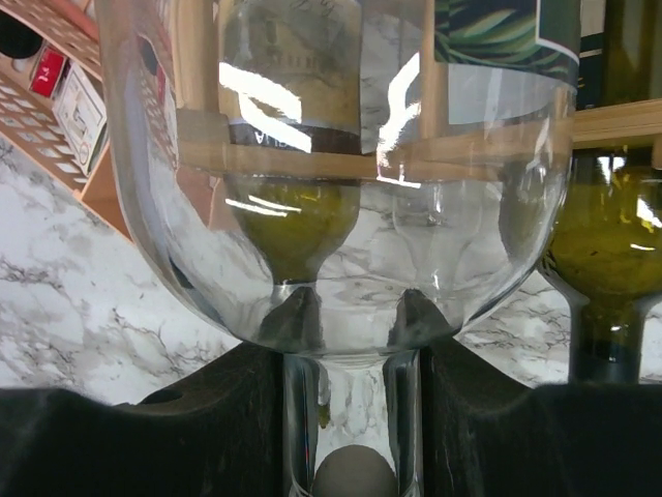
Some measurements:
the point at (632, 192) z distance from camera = 5.8 in
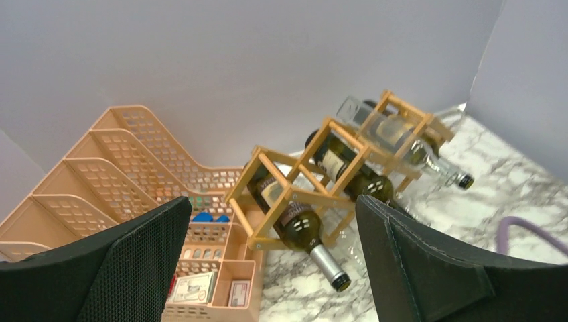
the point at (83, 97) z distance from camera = 23.0 in
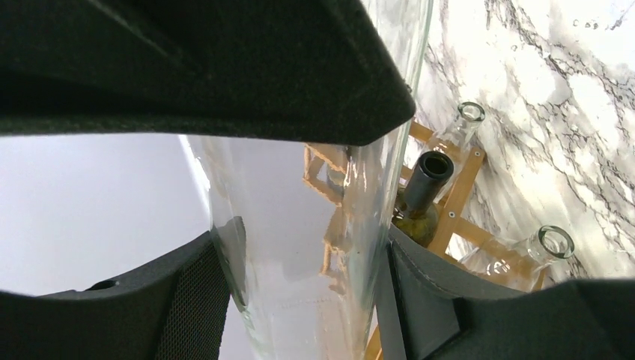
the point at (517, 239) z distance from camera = 15.9 in
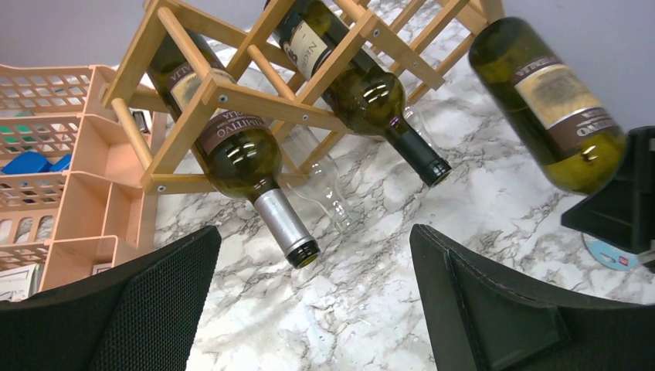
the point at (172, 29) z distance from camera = 10.9 in
